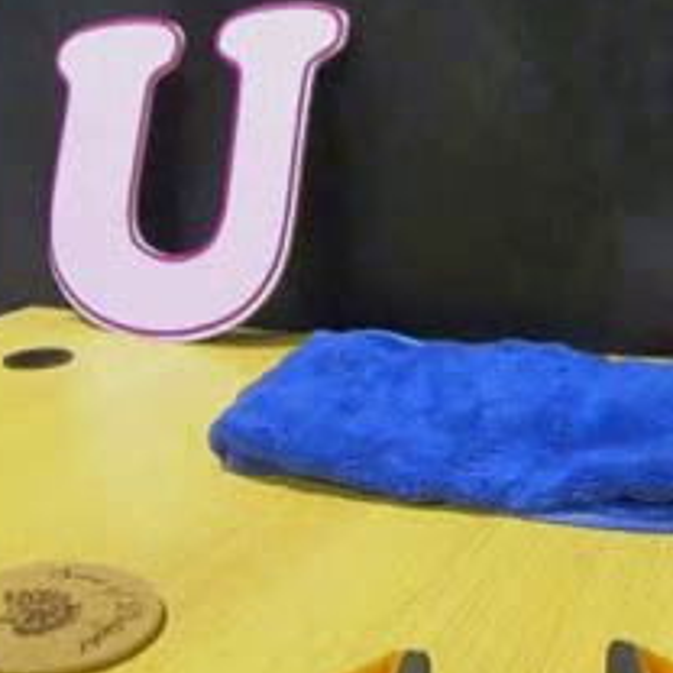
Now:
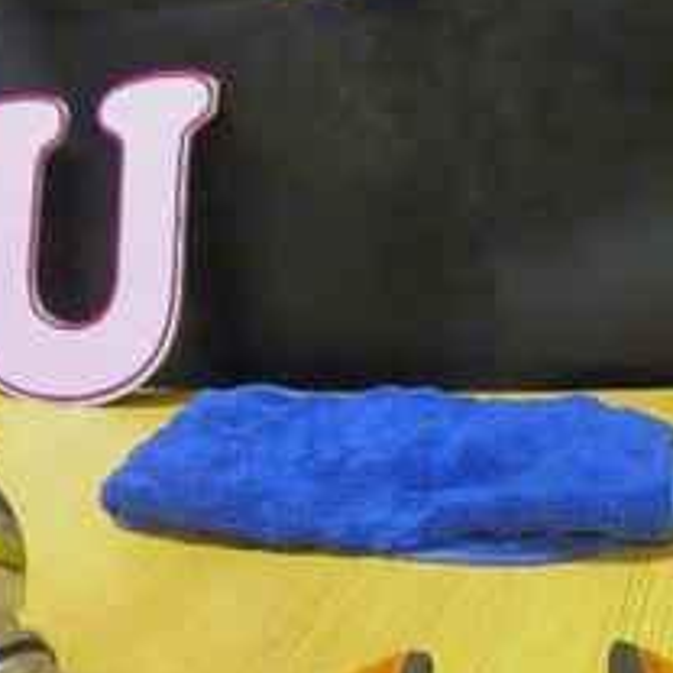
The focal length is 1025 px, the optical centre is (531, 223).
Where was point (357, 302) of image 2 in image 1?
[479, 252]
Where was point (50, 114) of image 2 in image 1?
[165, 39]
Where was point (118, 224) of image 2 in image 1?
[230, 155]
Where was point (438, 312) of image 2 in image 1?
[560, 268]
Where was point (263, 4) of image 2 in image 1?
out of view
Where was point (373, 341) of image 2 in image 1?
[489, 294]
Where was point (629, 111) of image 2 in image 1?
out of view
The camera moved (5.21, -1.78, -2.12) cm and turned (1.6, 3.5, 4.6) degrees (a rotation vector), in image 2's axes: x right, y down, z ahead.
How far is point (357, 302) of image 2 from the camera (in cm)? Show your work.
Match in image 1: (479, 252)
Lens distortion: too large to triangulate
Depth ~ 81.5 cm
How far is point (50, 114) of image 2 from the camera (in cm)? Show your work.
Match in image 1: (165, 39)
Lens distortion: too large to triangulate
Depth ~ 84.9 cm
